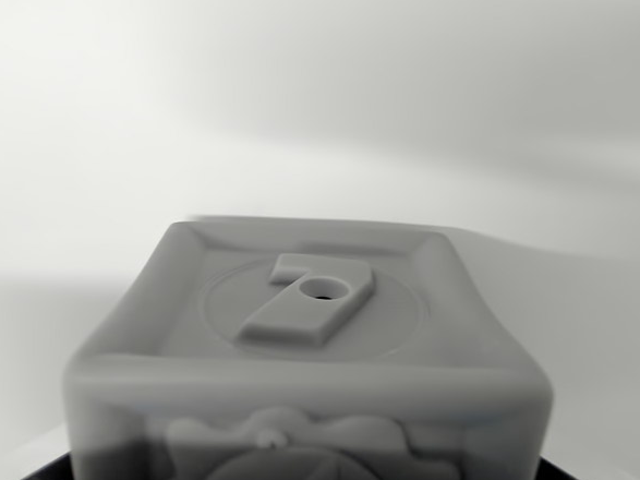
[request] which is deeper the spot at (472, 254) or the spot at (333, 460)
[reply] The spot at (472, 254)
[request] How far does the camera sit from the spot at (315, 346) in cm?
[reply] 8.1 centimetres
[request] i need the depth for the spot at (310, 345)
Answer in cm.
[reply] 8.1 centimetres
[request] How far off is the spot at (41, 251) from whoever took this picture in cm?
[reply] 11.2 centimetres
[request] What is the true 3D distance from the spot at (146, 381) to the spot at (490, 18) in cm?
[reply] 8.3 centimetres
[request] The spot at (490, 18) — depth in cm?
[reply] 10.0 centimetres
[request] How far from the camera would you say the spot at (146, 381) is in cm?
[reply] 6.8 centimetres
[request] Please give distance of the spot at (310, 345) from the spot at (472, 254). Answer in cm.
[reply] 4.7 centimetres
